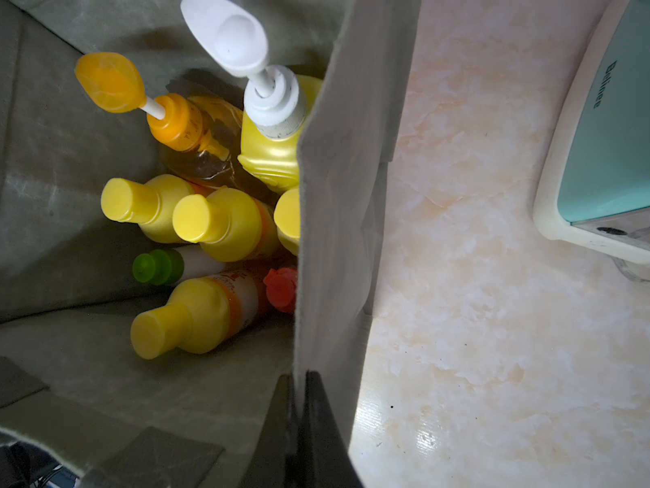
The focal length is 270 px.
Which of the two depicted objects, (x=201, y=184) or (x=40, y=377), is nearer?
(x=40, y=377)

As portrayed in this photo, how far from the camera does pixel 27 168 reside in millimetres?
158

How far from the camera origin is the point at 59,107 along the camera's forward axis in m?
0.168

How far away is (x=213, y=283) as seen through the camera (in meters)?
0.202

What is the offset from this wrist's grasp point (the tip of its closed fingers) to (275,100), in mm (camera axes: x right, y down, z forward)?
(-20, -122, 52)

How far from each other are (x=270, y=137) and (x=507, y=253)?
1.062ft

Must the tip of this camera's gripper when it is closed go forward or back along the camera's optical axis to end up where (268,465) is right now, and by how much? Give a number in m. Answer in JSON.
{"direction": "back", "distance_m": 0.037}

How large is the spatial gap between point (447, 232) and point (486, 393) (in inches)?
7.36

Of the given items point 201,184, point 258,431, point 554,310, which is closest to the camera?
point 258,431

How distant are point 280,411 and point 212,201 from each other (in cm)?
15.2

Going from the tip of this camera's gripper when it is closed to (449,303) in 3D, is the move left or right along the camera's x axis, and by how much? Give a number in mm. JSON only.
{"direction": "right", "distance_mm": 164}

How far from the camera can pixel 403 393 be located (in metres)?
0.369

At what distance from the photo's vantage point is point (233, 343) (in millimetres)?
206

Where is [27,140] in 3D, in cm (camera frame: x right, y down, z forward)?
(-19.1, -6.2, 15.6)

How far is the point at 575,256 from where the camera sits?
346 millimetres

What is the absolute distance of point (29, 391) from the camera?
12.4cm

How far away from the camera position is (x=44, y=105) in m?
0.162

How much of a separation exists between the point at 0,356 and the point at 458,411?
0.429 metres

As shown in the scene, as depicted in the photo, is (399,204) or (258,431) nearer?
(258,431)

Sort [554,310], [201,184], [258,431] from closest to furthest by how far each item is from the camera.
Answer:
1. [258,431]
2. [201,184]
3. [554,310]

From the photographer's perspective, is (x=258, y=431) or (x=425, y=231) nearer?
(x=258, y=431)

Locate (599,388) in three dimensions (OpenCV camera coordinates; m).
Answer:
(0.303, 0.150, 0.340)

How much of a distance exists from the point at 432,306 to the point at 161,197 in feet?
1.080

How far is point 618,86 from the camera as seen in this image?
0.275m

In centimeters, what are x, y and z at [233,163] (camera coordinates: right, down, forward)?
(-7.7, -6.3, 22.0)

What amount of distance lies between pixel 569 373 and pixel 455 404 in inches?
5.04

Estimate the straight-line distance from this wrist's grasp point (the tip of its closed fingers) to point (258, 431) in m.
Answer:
0.041
